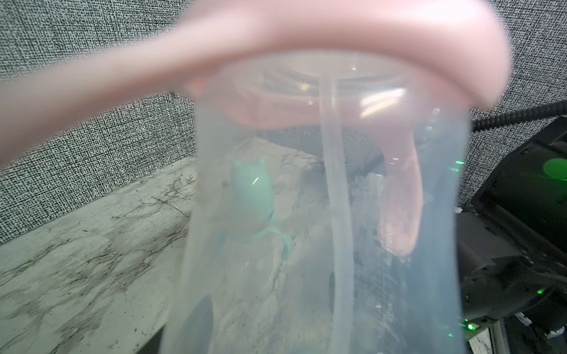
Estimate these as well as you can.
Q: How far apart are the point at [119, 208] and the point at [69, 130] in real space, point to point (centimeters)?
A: Approximately 15.6 centimeters.
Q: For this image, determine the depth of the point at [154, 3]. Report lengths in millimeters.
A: Approximately 477 millimeters.
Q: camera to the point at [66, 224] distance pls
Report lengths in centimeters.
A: Approximately 41.7 centimeters.
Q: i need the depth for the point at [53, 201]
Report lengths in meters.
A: Approximately 0.443 meters.
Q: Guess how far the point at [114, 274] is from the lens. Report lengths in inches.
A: Approximately 13.9 inches.
